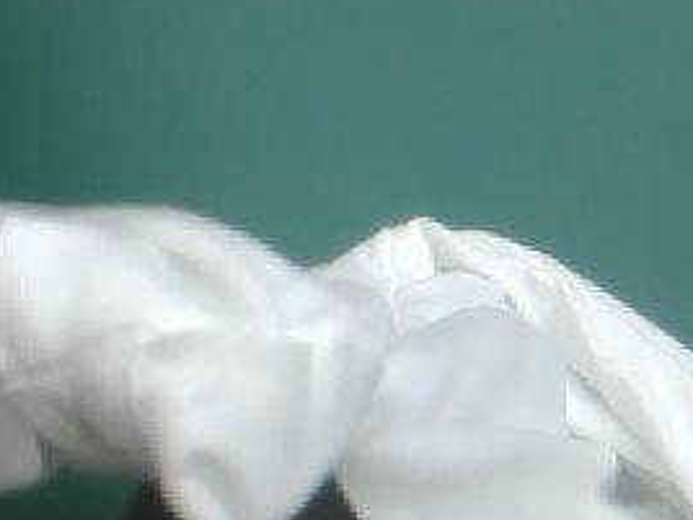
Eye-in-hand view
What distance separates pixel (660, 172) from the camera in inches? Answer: 17.5 inches
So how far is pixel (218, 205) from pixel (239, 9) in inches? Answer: 3.0 inches
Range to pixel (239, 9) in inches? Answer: 18.0 inches
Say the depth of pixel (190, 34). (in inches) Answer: 17.9 inches
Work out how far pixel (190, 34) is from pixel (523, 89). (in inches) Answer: 4.7 inches
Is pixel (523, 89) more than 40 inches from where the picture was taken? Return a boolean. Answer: false
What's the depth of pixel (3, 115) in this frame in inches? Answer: 17.4 inches
